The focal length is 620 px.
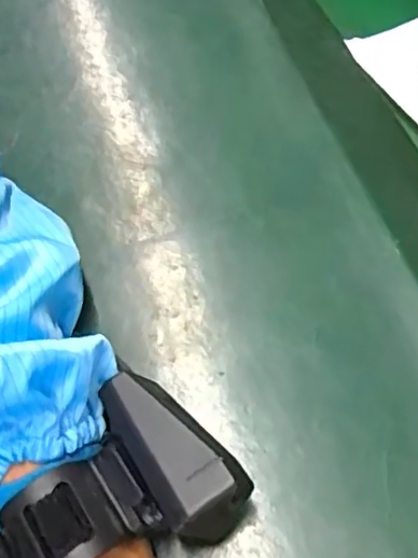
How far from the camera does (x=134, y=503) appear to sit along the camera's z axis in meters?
0.25

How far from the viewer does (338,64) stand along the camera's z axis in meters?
0.40

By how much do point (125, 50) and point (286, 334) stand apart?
231 millimetres

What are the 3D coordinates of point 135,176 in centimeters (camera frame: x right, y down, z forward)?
(-4.5, -6.3, 36.8)

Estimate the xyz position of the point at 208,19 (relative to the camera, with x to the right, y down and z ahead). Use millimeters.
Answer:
(0, -188, 430)

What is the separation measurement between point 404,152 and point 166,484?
9.06 inches

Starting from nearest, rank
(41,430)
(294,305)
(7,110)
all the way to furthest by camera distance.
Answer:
1. (41,430)
2. (294,305)
3. (7,110)

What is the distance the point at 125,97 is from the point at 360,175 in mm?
156

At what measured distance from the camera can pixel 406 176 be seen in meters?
0.36

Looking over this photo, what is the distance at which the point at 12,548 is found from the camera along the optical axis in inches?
9.20

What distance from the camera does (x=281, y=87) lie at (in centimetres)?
39.0

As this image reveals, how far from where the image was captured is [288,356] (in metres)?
0.32

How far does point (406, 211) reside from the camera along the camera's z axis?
0.34 m

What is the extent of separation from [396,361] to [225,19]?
0.863 feet

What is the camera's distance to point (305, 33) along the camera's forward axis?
1.354ft

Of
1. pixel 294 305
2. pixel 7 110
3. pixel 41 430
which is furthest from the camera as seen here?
pixel 7 110

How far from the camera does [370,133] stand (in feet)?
1.21

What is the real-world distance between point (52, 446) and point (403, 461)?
151mm

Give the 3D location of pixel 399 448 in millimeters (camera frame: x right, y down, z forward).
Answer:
(81, 71, 294)

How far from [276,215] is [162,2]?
0.21 meters

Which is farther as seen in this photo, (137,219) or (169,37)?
(169,37)

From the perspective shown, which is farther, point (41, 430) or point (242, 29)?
point (242, 29)

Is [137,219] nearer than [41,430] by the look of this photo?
No
